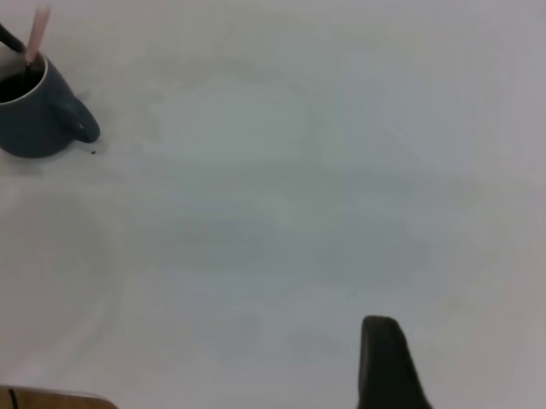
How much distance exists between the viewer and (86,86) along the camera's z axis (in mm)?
616

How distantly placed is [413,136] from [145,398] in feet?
1.25

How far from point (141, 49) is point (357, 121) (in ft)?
0.91

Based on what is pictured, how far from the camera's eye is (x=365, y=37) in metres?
0.66

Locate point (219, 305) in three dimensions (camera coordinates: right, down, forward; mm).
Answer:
(-49, 93, 484)

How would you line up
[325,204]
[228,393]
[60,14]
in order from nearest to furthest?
[228,393] → [325,204] → [60,14]

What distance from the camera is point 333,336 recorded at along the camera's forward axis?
47.1 cm

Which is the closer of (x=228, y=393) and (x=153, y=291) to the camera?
(x=228, y=393)

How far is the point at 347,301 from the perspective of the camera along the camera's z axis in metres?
0.49

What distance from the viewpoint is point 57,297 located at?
487 millimetres

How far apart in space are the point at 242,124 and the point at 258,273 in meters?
0.18

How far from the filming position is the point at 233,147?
57.5 centimetres

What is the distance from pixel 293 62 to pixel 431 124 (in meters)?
0.18

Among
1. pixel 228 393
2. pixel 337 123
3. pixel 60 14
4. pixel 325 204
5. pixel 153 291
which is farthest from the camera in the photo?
pixel 60 14

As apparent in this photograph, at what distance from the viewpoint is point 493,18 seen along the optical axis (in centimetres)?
68.2

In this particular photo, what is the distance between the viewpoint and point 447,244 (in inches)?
20.42

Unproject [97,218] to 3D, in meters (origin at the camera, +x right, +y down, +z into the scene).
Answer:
(-0.175, 0.014, 0.529)

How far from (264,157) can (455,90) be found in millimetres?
240

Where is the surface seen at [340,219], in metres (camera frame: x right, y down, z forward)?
(0.068, 0.015, 0.532)

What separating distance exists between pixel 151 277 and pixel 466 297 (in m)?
0.29

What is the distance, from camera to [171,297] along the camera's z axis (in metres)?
0.49

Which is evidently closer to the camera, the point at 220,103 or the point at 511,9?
the point at 220,103

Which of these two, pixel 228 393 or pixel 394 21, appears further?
pixel 394 21
